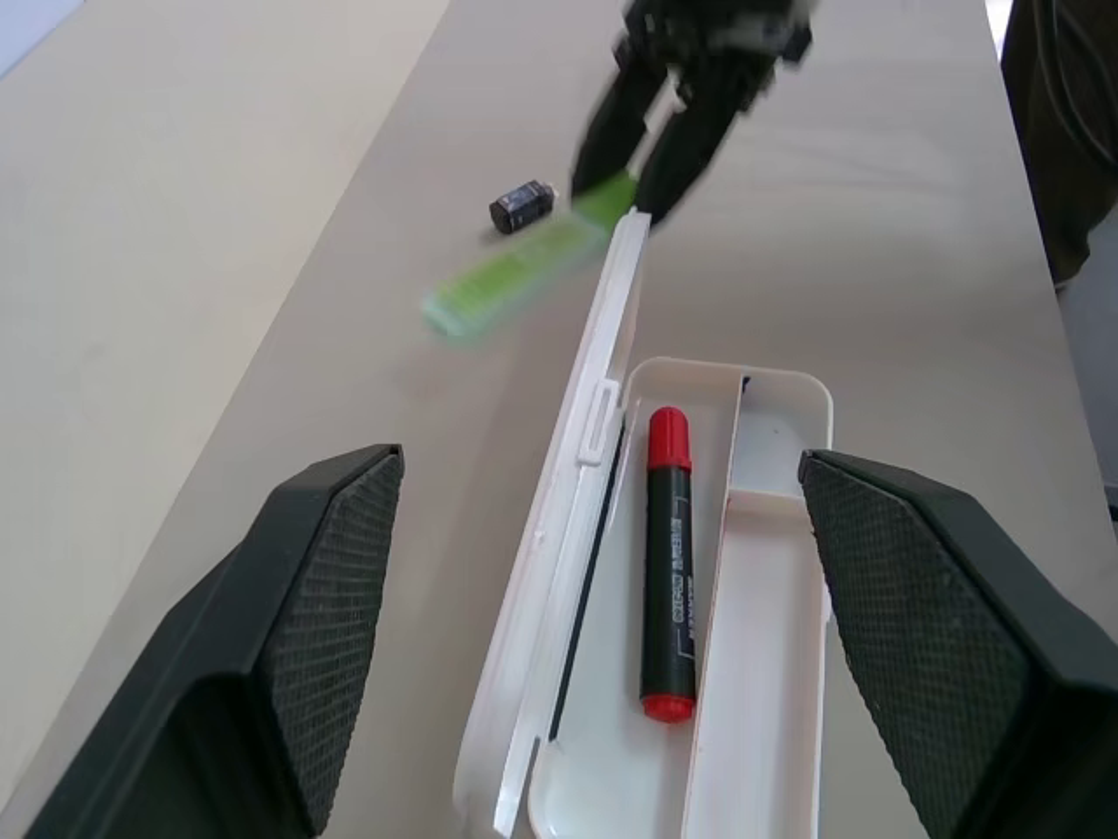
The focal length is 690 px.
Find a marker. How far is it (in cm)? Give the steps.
Pixel: (669, 586)
Endpoints: (667, 408), (667, 722)
Size in the image = 722 - 408 = 314 px
Physical size ≈ 12.1 cm
Depth = focal length * physical size / size in the image = 690 * 12.1 / 314 = 26.6 cm
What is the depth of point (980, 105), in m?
0.406
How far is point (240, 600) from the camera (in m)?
0.063
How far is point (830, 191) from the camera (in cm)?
37.1
